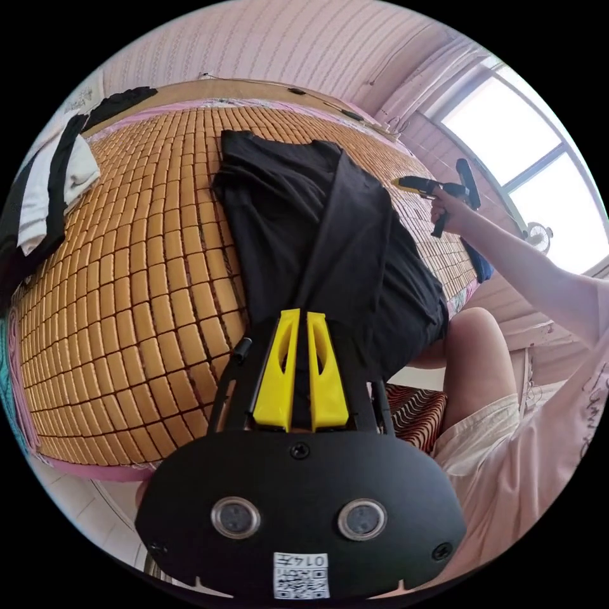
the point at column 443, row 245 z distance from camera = 55.1 centimeters
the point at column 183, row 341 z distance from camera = 18.2 centimeters
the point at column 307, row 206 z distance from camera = 27.7 centimeters
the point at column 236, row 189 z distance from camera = 24.8 centimeters
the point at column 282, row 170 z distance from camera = 29.3 centimeters
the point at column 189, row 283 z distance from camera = 20.2 centimeters
